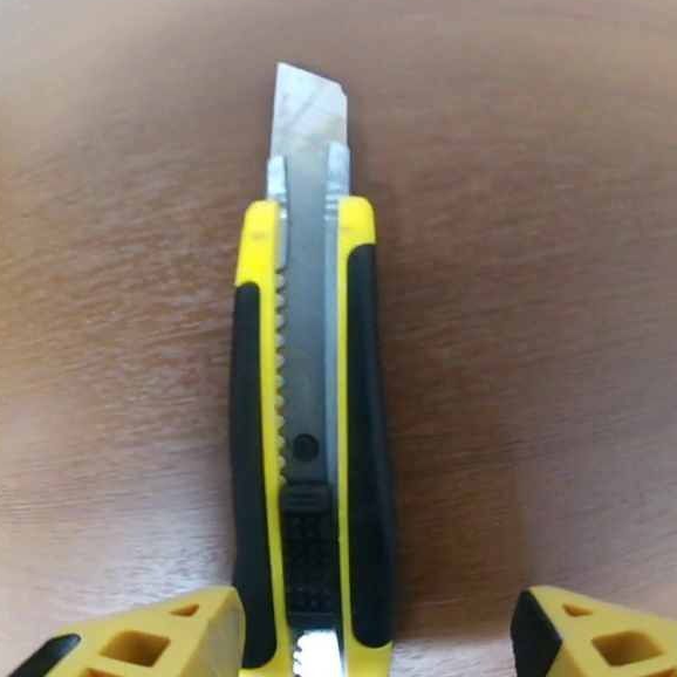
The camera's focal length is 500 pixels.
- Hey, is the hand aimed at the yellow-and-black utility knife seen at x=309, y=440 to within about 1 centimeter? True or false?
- false
